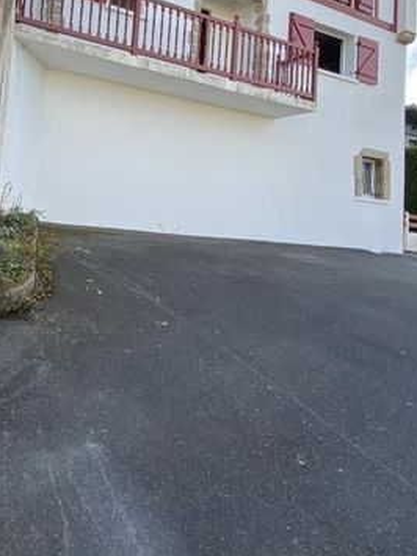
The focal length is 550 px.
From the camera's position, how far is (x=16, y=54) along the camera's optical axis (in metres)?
6.83

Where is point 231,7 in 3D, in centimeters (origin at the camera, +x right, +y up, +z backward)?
(49, 575, -1072)

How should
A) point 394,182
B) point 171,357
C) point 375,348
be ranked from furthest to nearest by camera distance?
point 394,182 → point 375,348 → point 171,357

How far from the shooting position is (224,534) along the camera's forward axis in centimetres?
260

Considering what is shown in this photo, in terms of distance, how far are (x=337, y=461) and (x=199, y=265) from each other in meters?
3.92

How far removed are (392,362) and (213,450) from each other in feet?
7.40

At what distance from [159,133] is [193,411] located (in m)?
6.71

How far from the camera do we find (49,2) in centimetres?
698

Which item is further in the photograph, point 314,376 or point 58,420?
point 314,376

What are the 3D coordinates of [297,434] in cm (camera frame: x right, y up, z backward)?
(48, -85, -351)

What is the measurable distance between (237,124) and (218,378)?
286 inches

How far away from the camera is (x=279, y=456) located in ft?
10.7

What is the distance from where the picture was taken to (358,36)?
1201cm

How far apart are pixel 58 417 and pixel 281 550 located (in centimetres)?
131

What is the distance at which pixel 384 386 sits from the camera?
14.4ft

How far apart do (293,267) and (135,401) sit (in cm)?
497

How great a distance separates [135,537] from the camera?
2.48 meters

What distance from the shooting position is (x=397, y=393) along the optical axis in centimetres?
431

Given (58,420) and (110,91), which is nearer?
(58,420)

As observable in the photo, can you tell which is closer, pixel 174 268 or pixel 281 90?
pixel 174 268

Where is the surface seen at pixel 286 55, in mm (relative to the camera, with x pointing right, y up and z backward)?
(1500, 4358, -10145)

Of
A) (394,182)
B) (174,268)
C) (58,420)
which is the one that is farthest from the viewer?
(394,182)

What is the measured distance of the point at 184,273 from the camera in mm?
6427
